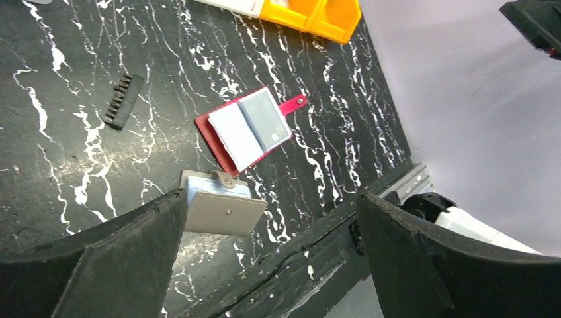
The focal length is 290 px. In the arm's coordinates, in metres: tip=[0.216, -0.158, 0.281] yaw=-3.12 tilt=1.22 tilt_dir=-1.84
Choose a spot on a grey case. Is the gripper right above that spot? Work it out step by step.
Grey case: pixel (221, 214)
Where the gripper would land: (140, 216)
Gap right in the picture ≈ 0.087 m
Gap up in the picture ≈ 0.003 m
Picture right, in the arm's axes = (cos(yaw), sin(yaw)) = (cos(-3.12), sin(-3.12)) = (-1.000, -0.022)
Picture up, in the arm's axes = (-sin(yaw), cos(yaw)) = (0.022, -1.000)
Move = gap right * picture right + gap up * picture up = 0.087 * (-1.000, -0.022) + 0.003 * (0.022, -1.000) = (-0.087, -0.005) m
Target = tip + move = (0.216, -0.158) + (-0.087, -0.005) = (0.129, -0.163) m
Distance to move = sqrt((-0.087)^2 + (-0.005)^2) = 0.087 m
Lined up (within 0.02 m)? 0.087 >= 0.02, so no
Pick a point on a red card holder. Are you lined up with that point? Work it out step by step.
Red card holder: pixel (287, 107)
Where the gripper would land: (140, 216)
Gap right in the picture ≈ 0.232 m
Gap up in the picture ≈ 0.206 m
Picture right, in the arm's axes = (cos(yaw), sin(yaw)) = (cos(-3.12), sin(-3.12)) = (-1.000, -0.022)
Picture up, in the arm's axes = (-sin(yaw), cos(yaw)) = (0.022, -1.000)
Move = gap right * picture right + gap up * picture up = 0.232 * (-1.000, -0.022) + 0.206 * (0.022, -1.000) = (-0.227, -0.211) m
Target = tip + move = (0.216, -0.158) + (-0.227, -0.211) = (-0.011, -0.369) m
Distance to move = sqrt((-0.227)^2 + (-0.211)^2) = 0.310 m
Lined up (within 0.02 m)? 0.310 >= 0.02, so no
